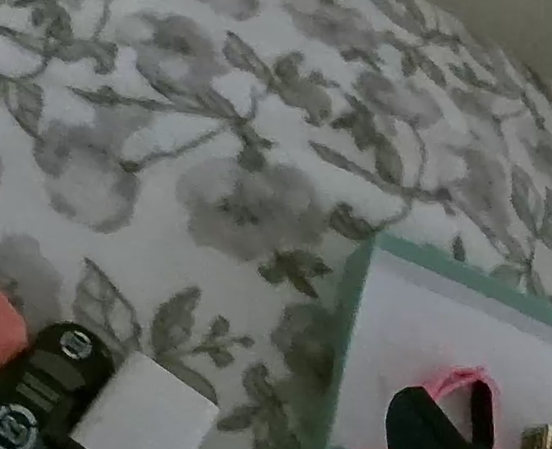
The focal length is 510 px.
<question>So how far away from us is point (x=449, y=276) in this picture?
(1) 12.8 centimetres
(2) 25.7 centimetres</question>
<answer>(2) 25.7 centimetres</answer>
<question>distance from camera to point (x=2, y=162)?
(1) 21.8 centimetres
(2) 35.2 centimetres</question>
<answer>(1) 21.8 centimetres</answer>
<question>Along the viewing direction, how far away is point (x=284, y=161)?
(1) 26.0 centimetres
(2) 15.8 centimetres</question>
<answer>(1) 26.0 centimetres</answer>
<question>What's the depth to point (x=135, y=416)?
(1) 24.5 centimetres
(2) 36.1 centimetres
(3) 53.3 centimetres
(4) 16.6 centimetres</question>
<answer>(4) 16.6 centimetres</answer>
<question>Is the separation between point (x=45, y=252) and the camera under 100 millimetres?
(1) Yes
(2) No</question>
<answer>(2) No</answer>
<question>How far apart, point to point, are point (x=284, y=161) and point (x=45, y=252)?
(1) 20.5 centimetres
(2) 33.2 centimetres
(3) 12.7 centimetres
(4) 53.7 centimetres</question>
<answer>(3) 12.7 centimetres</answer>
